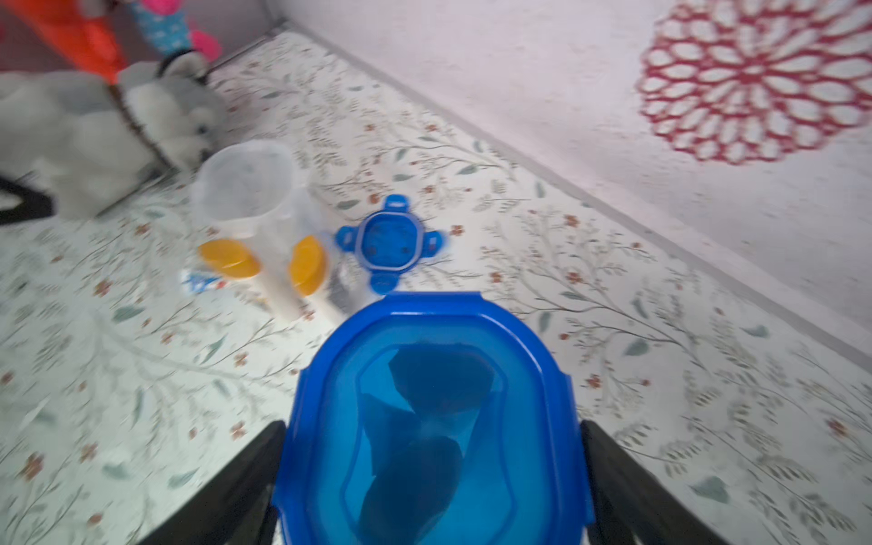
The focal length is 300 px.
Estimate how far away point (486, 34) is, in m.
0.39
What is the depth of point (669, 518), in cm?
6.3
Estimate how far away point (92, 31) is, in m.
0.40
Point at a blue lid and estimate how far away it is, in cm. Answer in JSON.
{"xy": [388, 241], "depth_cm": 37.9}
